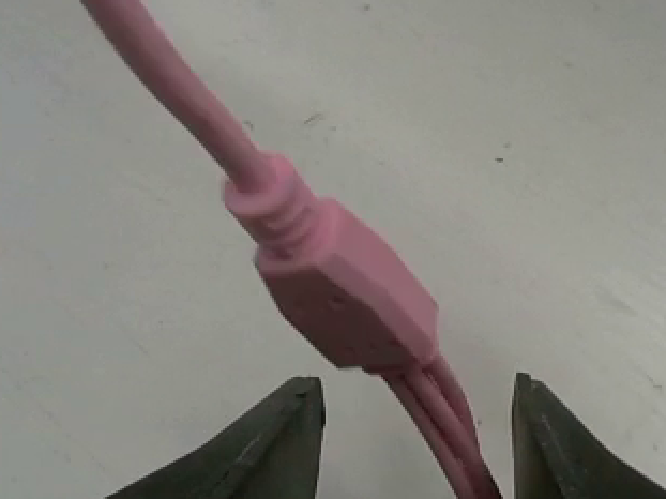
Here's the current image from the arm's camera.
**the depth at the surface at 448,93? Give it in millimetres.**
253 millimetres, roughly.

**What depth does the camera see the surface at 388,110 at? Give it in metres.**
Approximately 0.253 metres.

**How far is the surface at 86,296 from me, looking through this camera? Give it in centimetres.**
The surface at 86,296 sits about 23.9 centimetres away.

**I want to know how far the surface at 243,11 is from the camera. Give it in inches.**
Depth: 11.1 inches.

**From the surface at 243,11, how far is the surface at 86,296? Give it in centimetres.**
~10.6 centimetres

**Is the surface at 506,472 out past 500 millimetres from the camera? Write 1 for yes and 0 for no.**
0

